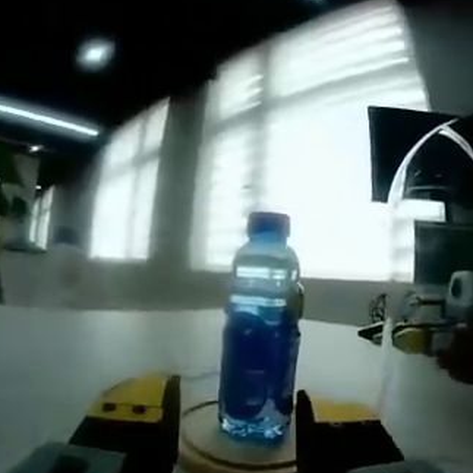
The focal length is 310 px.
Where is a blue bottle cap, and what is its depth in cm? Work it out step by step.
Pixel: (261, 223)
Edges: (247, 223), (288, 225)
Apparent size = √((288 − 247)² + (225 − 223)²) = 41 px
Actual size ≈ 3.7 cm
Distance = focal length × actual size / apparent size = 310 × 3.7 / 41 = 28.0 cm
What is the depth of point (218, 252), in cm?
218.3
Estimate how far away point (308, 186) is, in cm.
178.7
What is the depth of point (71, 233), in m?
4.461
